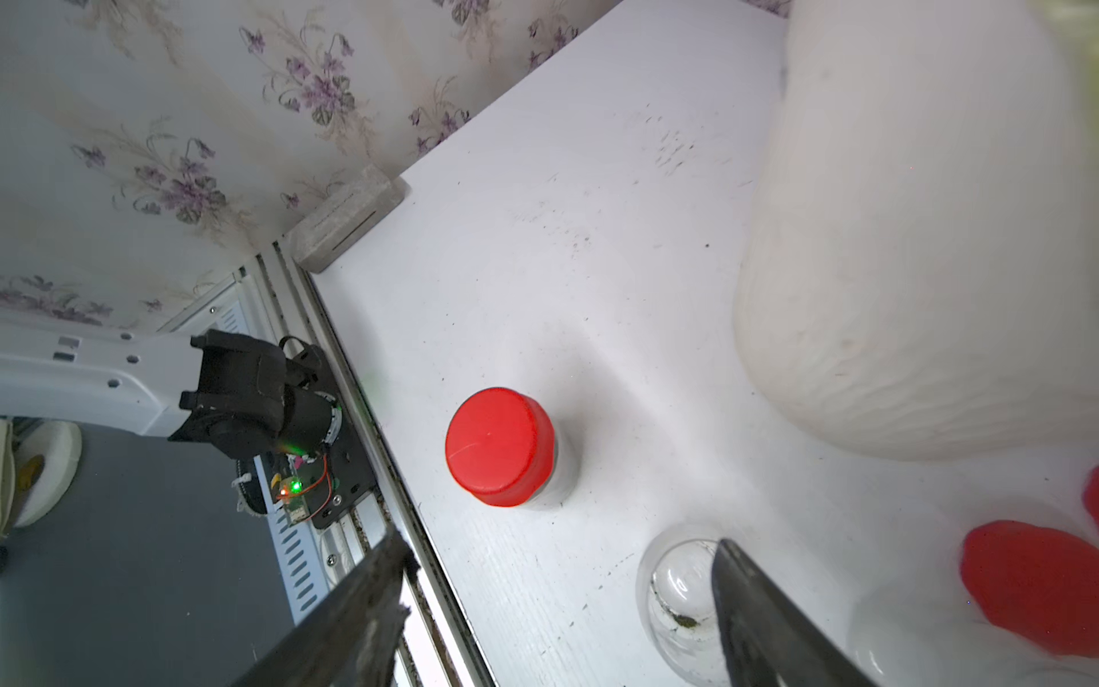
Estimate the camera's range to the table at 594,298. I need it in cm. 41.9
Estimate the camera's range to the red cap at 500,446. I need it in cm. 24.2
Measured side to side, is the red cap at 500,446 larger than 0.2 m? No.
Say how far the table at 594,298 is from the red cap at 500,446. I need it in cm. 22.0
